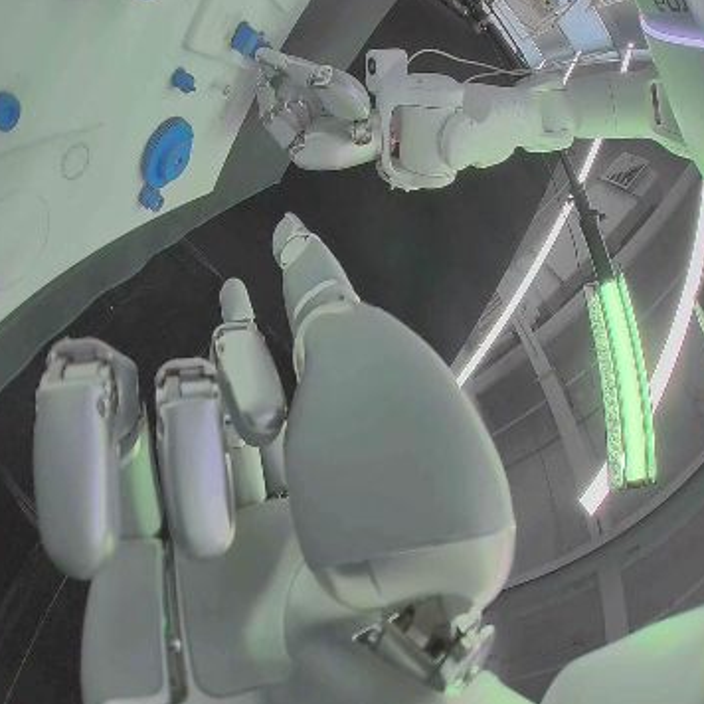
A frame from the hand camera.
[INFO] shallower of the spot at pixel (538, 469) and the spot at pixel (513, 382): the spot at pixel (538, 469)
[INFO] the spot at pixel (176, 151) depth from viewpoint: 18 centimeters
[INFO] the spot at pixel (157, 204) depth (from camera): 20 centimeters
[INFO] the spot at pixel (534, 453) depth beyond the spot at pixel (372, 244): 146 centimeters
